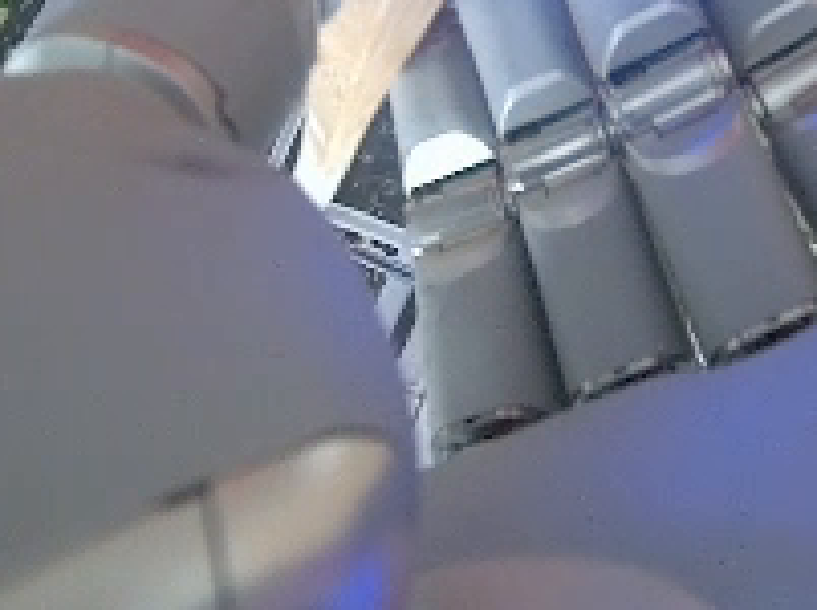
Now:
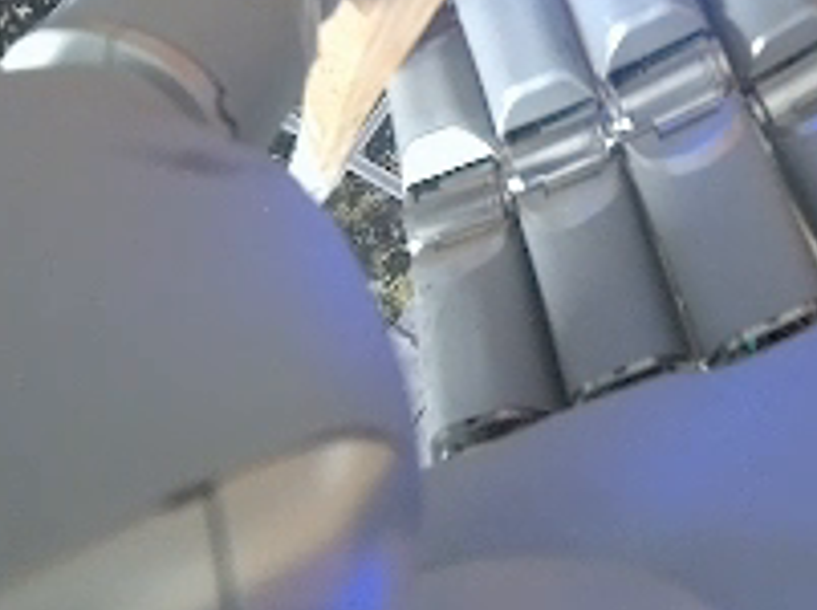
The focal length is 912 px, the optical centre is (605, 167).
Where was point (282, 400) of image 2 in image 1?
on the gripper
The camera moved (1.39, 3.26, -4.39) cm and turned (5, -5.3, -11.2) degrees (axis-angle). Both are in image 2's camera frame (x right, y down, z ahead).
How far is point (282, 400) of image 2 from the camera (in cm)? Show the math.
In image 1: it moves with the camera, so can't triangulate
Estimated depth ~ 5.3 cm
